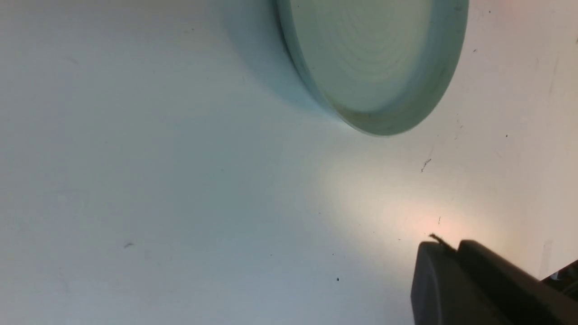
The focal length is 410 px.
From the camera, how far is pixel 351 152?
27.7 centimetres

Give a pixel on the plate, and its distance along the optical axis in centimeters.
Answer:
[446,81], 31.5 centimeters

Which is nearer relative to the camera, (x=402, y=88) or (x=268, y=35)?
(x=268, y=35)

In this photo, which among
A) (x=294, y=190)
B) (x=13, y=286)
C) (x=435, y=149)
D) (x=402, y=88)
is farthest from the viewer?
(x=435, y=149)

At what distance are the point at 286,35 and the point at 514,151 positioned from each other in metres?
0.371

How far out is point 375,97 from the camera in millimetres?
279

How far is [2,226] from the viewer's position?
0.149m

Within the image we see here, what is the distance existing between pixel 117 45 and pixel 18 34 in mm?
34

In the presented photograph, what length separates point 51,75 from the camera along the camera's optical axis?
0.501 ft

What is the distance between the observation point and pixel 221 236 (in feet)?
0.705

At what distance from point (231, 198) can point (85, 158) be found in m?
0.075

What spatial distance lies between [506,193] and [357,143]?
0.952ft

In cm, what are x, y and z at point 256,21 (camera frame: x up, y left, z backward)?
(7.5, 1.8, -21.0)

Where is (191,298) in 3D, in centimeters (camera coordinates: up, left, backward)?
(-6.7, 5.1, -20.8)

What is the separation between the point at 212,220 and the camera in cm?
21.0

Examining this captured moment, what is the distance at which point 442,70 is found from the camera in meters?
0.316

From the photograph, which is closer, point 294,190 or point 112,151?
point 112,151

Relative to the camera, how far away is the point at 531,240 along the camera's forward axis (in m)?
0.567
